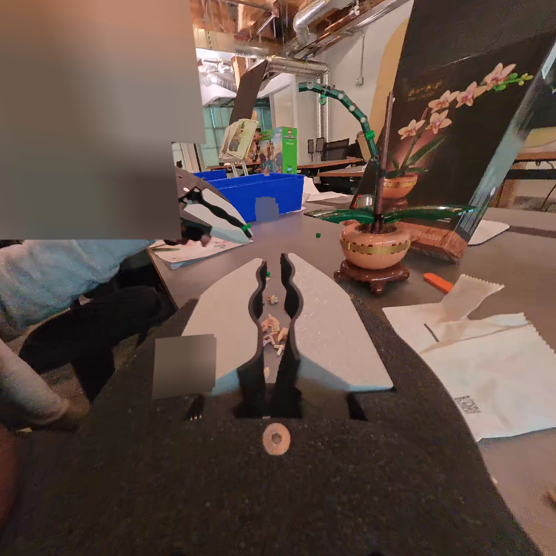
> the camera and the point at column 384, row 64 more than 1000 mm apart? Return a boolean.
false
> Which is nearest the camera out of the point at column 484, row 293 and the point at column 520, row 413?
point at column 520, row 413
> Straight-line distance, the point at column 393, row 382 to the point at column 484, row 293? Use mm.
182
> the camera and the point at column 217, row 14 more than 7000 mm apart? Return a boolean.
false
